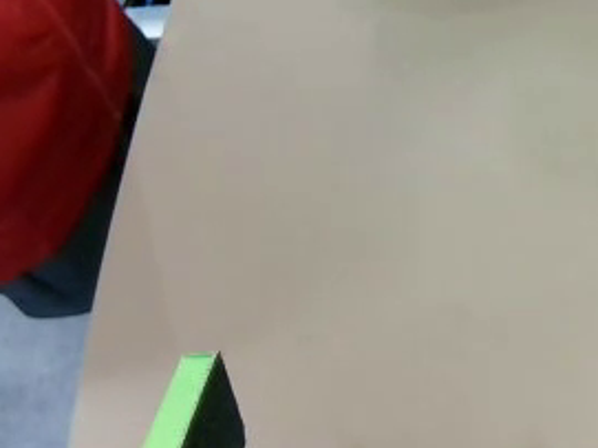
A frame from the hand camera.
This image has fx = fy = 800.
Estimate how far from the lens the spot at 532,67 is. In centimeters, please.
53 centimeters.
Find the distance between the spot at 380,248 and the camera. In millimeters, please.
Somewhere near 521 millimeters.
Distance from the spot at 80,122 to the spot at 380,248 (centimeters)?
About 31 centimeters apart.
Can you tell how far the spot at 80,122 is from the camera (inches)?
I'd say 27 inches.
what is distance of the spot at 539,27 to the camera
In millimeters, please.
Depth: 539 millimeters.
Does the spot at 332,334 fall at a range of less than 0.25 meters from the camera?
no
